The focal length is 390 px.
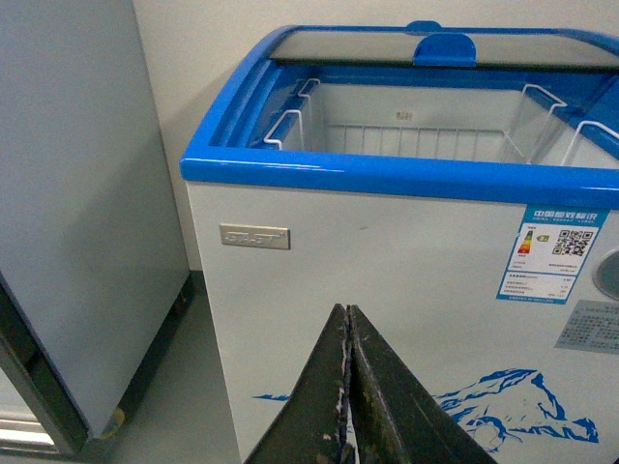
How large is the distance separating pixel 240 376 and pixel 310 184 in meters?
0.297

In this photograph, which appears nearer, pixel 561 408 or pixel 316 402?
pixel 316 402

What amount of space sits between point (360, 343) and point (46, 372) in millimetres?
745

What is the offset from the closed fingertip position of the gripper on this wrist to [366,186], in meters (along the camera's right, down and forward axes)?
(0.039, -0.064, 0.222)

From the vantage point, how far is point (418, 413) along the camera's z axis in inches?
2.54

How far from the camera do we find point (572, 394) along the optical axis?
0.429 m

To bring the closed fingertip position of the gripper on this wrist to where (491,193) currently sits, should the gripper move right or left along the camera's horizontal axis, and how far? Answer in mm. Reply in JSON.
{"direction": "right", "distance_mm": 138}

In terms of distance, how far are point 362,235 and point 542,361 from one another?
24.5 centimetres

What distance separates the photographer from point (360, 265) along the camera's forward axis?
1.222 feet

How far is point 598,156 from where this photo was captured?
0.477 meters

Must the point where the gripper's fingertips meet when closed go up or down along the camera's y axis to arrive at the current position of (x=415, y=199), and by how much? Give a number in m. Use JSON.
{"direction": "up", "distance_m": 0.053}

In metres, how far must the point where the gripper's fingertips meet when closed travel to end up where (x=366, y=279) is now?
0.284

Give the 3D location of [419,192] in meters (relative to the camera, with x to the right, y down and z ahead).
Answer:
(0.091, -0.037, 0.319)

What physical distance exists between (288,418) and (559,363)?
1.470 ft

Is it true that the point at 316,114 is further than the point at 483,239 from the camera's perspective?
Yes

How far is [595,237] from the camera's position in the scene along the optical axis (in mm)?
320

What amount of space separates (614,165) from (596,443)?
337 mm

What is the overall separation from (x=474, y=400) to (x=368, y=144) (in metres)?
0.552

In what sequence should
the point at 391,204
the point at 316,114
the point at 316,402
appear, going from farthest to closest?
1. the point at 316,114
2. the point at 391,204
3. the point at 316,402

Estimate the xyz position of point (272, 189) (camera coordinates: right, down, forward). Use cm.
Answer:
(-3.3, -4.2, 34.2)

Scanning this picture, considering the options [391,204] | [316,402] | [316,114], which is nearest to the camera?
[316,402]

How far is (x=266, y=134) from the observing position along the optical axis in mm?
455

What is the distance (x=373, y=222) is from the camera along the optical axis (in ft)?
1.129

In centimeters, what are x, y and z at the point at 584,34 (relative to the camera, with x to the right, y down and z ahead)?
(43.8, -32.3, 60.9)

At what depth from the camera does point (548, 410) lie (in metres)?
0.448

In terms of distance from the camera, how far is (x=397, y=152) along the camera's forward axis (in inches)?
32.94

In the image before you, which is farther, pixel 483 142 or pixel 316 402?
pixel 483 142
